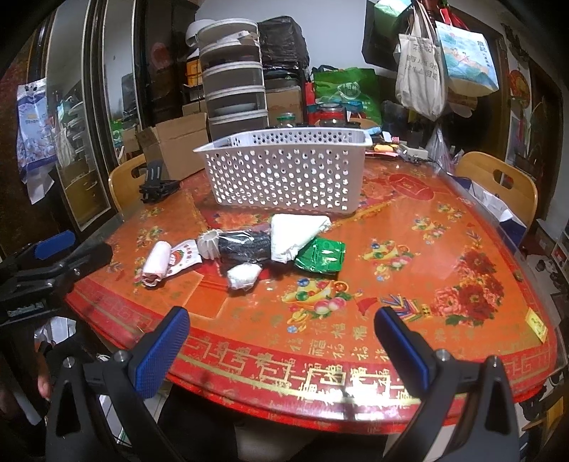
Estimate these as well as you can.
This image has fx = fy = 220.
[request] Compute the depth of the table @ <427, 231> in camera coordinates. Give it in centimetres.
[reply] 29.8 cm
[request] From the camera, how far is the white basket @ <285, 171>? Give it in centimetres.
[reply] 32.4 cm
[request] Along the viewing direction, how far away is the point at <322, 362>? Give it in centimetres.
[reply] 16.7 cm
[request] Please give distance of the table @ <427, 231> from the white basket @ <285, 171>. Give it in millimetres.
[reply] 250 mm
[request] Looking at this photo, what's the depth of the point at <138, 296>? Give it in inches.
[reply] 9.6 in
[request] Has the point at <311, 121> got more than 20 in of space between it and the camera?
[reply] yes
